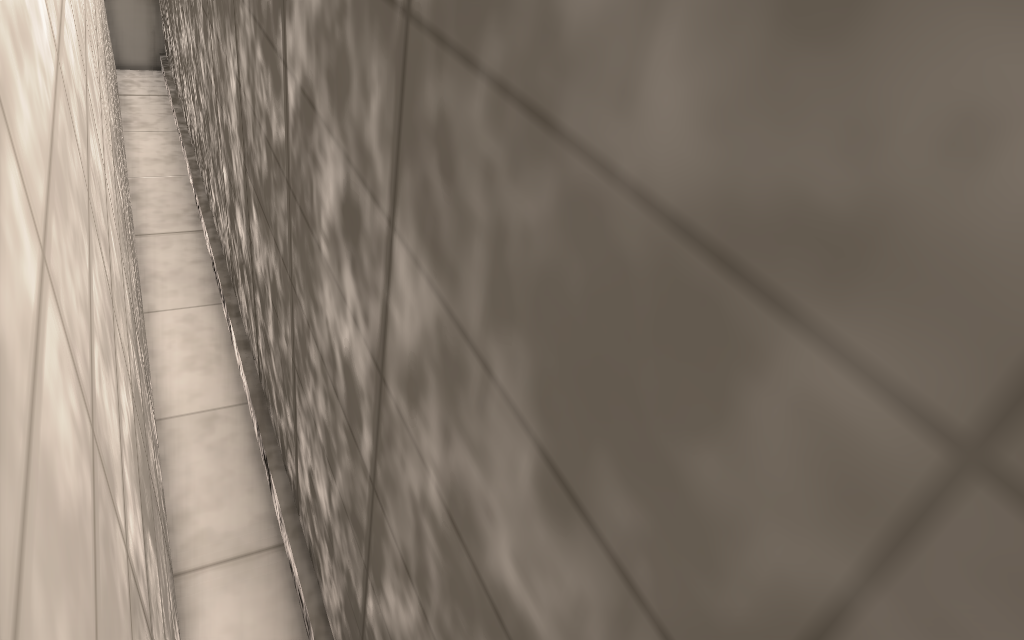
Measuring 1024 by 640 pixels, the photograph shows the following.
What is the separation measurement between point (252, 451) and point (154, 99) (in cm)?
157.7

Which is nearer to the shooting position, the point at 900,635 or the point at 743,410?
the point at 900,635

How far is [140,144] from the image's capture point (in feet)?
6.021

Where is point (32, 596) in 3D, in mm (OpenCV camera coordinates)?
(-135, 78, 185)

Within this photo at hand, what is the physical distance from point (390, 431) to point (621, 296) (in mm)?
273

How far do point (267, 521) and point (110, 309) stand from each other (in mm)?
482

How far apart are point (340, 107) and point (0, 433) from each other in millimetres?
295

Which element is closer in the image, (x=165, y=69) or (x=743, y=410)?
(x=743, y=410)

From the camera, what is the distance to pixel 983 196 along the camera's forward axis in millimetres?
103

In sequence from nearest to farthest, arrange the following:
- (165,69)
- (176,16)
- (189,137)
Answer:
(176,16), (189,137), (165,69)

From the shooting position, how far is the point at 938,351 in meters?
0.112

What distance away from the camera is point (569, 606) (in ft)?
0.799

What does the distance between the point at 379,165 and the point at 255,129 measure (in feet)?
1.495

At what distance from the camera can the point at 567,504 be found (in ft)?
0.768

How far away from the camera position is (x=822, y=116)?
0.125 m

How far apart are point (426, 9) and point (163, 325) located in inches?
45.76

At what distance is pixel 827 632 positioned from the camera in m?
0.142

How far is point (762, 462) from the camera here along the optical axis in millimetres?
151

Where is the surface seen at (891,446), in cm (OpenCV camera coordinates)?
(7.1, 2.4, 12.3)

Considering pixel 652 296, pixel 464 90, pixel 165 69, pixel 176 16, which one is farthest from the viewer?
pixel 165 69

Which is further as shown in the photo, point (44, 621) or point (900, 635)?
point (44, 621)

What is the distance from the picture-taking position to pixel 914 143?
0.111 meters

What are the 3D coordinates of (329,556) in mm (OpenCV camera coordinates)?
(-198, 257, 715)
